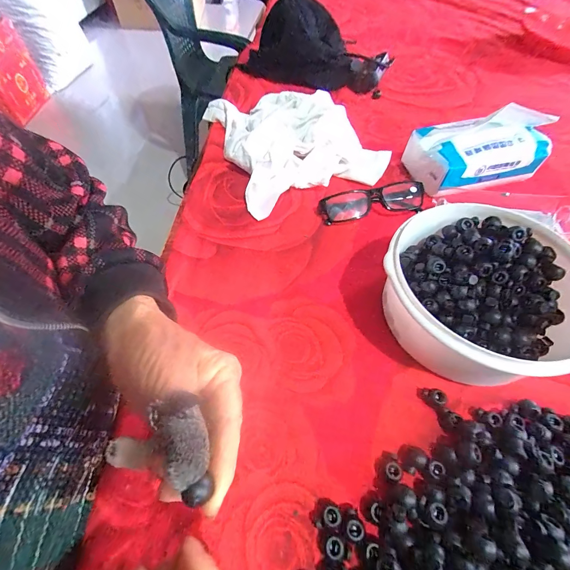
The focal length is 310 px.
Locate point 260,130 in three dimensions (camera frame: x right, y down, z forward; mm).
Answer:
(-35, -223, 444)

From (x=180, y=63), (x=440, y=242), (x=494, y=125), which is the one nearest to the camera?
(x=440, y=242)

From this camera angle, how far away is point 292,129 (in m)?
0.439

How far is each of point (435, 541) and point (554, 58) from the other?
3.233ft

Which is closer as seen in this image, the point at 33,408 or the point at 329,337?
the point at 33,408

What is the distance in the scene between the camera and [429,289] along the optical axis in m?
0.284

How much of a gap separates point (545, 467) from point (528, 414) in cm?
4.2

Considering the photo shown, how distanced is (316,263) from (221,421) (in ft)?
0.710

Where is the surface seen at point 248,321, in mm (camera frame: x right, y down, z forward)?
(-36, 36, 304)

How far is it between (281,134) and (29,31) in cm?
176.8

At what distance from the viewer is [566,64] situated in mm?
698

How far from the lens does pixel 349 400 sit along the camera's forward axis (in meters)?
0.267

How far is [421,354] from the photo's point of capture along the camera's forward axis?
270 mm

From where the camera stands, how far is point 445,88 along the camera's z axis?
625mm

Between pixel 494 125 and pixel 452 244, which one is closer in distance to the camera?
pixel 452 244

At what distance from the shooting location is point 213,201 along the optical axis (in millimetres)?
403

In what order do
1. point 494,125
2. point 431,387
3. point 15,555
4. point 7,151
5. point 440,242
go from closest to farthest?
point 15,555, point 7,151, point 431,387, point 440,242, point 494,125

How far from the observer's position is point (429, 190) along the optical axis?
421 mm

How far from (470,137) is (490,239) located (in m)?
0.194

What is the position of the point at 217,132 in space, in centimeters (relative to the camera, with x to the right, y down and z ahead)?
(-11.1, -24.9, 50.2)

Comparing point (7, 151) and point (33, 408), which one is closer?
point (33, 408)

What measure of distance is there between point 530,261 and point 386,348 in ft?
0.488

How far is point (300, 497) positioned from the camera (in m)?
0.226
